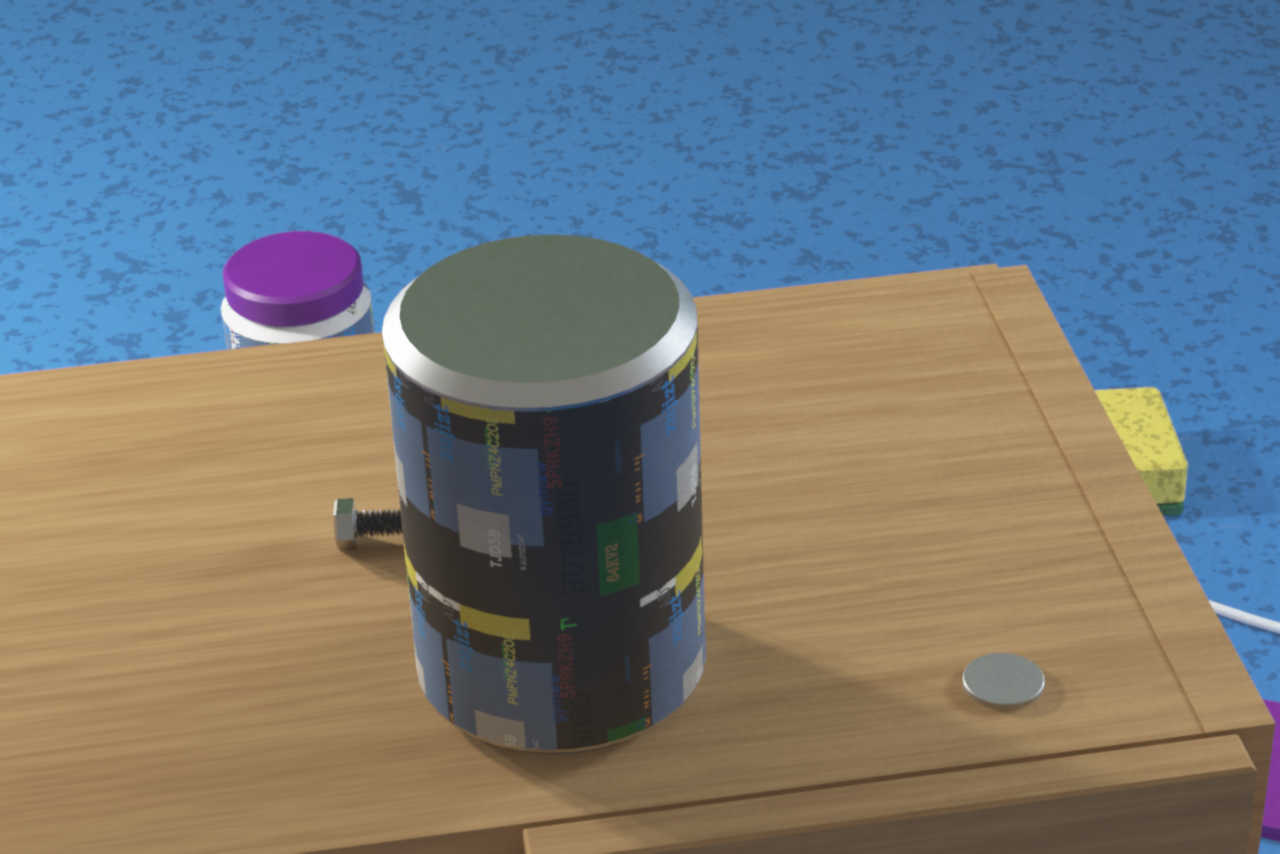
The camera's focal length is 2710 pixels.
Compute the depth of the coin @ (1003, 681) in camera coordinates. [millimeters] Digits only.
685
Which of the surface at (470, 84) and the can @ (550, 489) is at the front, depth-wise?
can @ (550, 489)
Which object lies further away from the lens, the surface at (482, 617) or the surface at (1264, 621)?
surface at (1264, 621)
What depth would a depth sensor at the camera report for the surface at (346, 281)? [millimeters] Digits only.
1166
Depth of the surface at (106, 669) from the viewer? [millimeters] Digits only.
704
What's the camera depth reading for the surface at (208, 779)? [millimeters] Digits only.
668
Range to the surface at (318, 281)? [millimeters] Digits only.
1165
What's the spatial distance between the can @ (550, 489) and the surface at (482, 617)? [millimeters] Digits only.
44
